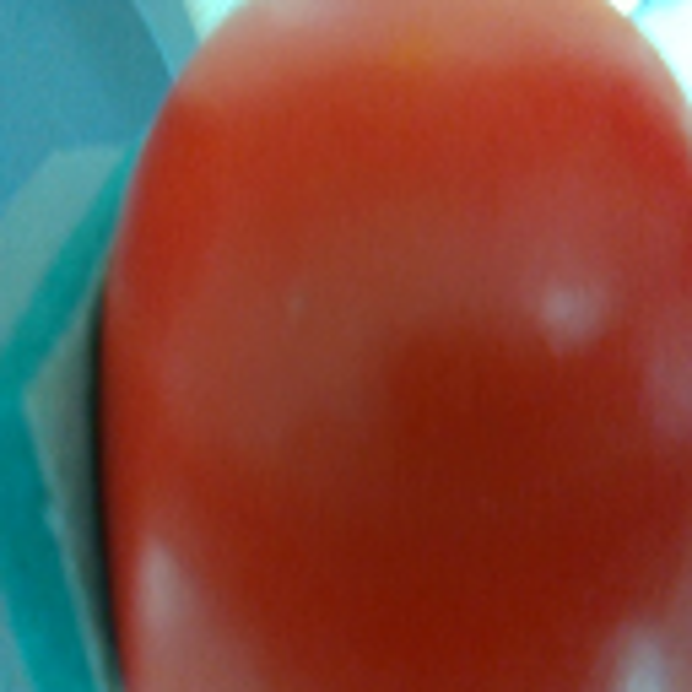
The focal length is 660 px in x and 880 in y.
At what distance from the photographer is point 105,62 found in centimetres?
20.1

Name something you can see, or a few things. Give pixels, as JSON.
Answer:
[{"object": "tomato", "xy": [381, 354]}]

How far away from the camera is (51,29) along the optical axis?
7.78 inches

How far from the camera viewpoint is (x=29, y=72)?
0.665ft
